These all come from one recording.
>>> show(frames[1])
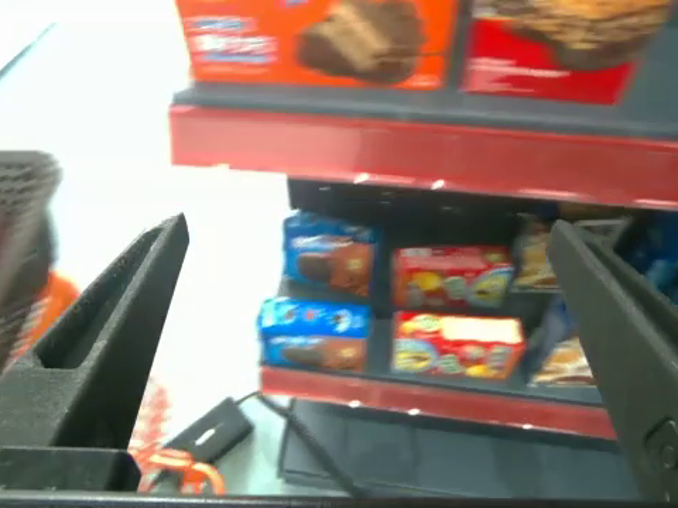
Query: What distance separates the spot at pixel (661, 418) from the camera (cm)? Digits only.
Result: 8.2
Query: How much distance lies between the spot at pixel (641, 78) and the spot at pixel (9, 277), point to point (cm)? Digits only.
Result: 41.8
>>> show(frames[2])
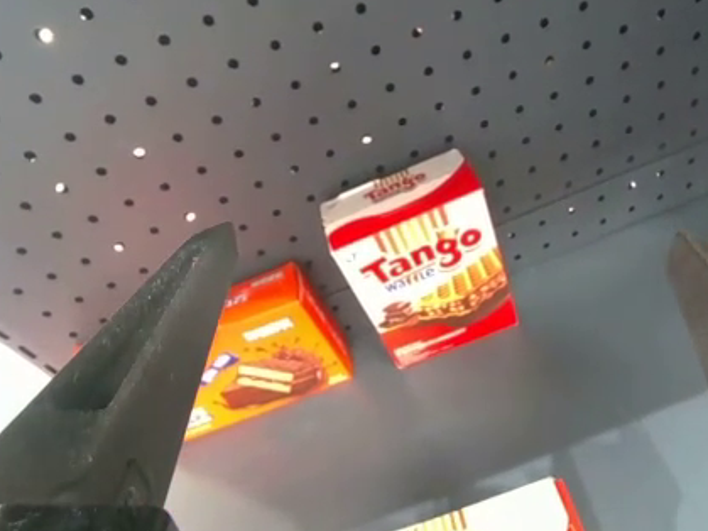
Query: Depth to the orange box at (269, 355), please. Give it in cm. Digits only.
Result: 35.7
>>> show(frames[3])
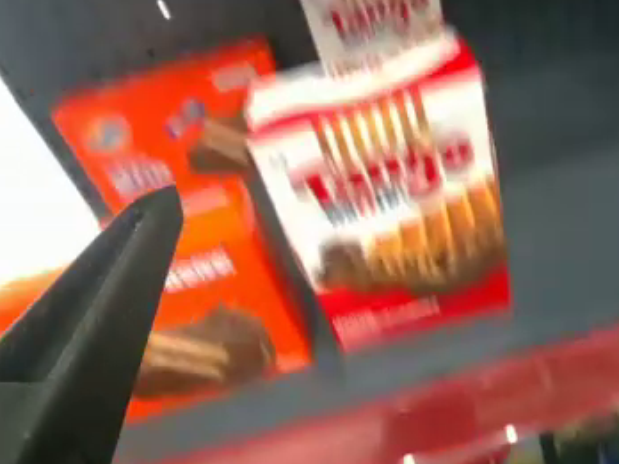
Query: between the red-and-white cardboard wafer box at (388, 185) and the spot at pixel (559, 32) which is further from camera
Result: spot at pixel (559, 32)
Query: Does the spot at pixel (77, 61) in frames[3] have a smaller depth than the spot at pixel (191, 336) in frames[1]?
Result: Yes.
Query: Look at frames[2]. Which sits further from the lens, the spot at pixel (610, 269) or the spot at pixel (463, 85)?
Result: spot at pixel (610, 269)
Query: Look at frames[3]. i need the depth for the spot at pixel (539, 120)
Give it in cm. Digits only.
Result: 41.3
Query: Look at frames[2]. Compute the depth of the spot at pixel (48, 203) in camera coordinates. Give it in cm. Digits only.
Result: 30.8
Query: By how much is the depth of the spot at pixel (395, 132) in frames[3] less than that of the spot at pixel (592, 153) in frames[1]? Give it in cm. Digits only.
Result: 5.4
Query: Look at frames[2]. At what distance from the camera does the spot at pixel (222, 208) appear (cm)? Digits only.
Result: 33.0
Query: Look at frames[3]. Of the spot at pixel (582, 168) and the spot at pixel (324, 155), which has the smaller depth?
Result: spot at pixel (324, 155)
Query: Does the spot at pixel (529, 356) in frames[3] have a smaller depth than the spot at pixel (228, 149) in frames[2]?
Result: Yes.
